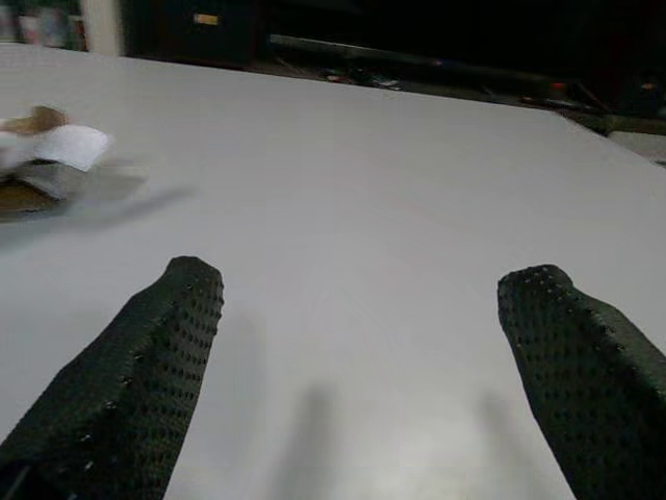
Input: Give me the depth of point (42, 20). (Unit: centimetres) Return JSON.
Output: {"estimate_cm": 95.5}
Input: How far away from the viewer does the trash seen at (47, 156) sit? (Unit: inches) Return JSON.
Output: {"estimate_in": 9.9}
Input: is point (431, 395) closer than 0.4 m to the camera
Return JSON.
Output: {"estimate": true}
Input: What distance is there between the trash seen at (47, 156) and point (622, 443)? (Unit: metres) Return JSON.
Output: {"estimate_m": 0.299}
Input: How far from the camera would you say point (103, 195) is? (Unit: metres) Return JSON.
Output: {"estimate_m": 0.278}
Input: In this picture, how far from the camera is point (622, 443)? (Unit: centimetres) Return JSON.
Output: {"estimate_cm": 6.3}
